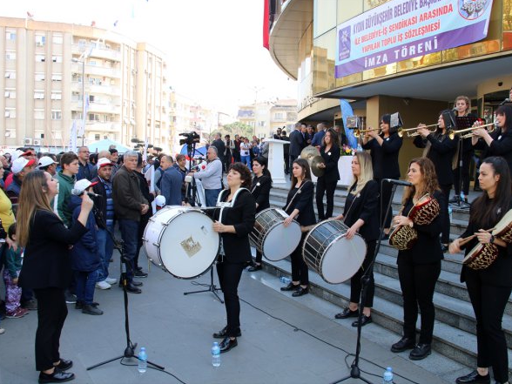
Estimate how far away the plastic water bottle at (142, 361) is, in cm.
417.6
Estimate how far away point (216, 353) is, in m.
4.320
